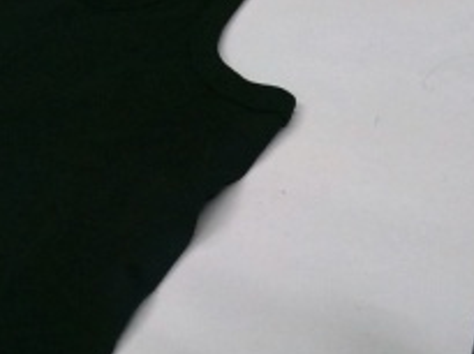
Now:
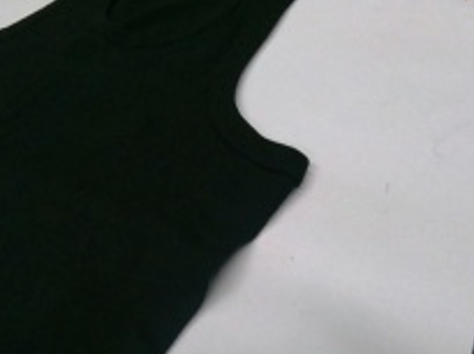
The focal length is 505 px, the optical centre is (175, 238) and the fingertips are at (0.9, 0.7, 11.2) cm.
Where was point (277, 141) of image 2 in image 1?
[262, 83]
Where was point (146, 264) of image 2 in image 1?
[132, 205]
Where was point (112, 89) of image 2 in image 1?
[92, 48]
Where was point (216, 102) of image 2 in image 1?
[199, 54]
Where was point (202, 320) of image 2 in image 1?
[192, 254]
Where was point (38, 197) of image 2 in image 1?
[18, 150]
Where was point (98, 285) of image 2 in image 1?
[83, 228]
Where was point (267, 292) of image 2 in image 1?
[259, 225]
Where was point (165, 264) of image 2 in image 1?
[152, 203]
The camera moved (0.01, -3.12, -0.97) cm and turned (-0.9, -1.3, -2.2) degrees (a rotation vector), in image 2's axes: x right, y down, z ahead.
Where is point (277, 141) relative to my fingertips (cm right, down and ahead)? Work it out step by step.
Same point in image 1: (262, 83)
Lens distortion: small
With the camera's turn undone = (262, 83) rotated by (0.9, 1.3, 2.2) degrees = (280, 77)
Parallax in y = 77 - 141 = -64 px
Pixels from centre = 77 - 238 = -161 px
Depth = (focal length * move down - pixels from centre * move ahead) / parallax = (505 * (-3.12) - (-161) * (-0.97)) / (-64) = (-1575.6 - 156.17) / (-64) = -1731.77 / (-64) = 27.1 cm
Right of the camera = (x - centre x) * depth / focal length = (277 - 175) * 27.1 / 505 = 5.5 cm
Down from the camera = (y - centre y) * depth / focal length = (141 - 238) * 27.1 / 505 = -5.2 cm
Offset = (right, down, depth) - fingertips = (5.5, -5.2, 27.1) - (0.9, 0.7, 11.2) = (4.6, -5.9, 15.9) cm
Between the fingers? no
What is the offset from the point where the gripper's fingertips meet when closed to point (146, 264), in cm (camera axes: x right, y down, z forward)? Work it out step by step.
Same point in image 1: (132, 205)
Lens distortion: small
With the camera's turn undone = (132, 205) rotated by (0.9, 1.3, 2.2) degrees = (145, 196)
Parallax in y = 196 - 264 = -68 px
Pixels from centre = 196 - 238 = -42 px
Depth = (focal length * move down - pixels from centre * move ahead) / parallax = (505 * (-3.12) - (-42) * (-0.97)) / (-68) = (-1575.6 - 40.74) / (-68) = -1616.34 / (-68) = 23.8 cm
Right of the camera = (x - centre x) * depth / focal length = (146 - 175) * 23.8 / 505 = -1.4 cm
Down from the camera = (y - centre y) * depth / focal length = (264 - 238) * 23.8 / 505 = 1.2 cm
Offset = (right, down, depth) - fingertips = (-1.4, 1.2, 23.8) - (0.9, 0.7, 11.2) = (-2.3, 0.5, 12.6) cm
Between the fingers? no
